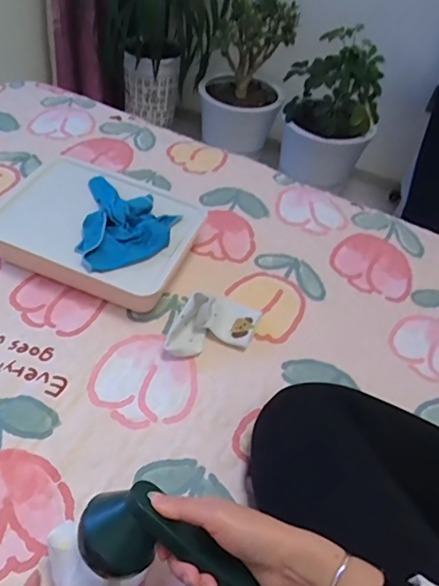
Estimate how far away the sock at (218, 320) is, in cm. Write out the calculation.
Edge pixels: (171, 324), (256, 324)
Physical size ≈ 12.2 cm
Size in the image = 256 − 171 = 85 px
Focal length ≈ 470 px
Depth = focal length × physical size / size in the image = 470 × 12.2 / 85 = 67.5 cm
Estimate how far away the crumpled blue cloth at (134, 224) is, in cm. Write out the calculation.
Edge pixels: (88, 183), (181, 218)
Physical size ≈ 15.7 cm
Size in the image = √((181 − 88)² + (218 − 183)²) = 99 px
Depth = focal length × physical size / size in the image = 470 × 15.7 / 99 = 74.5 cm
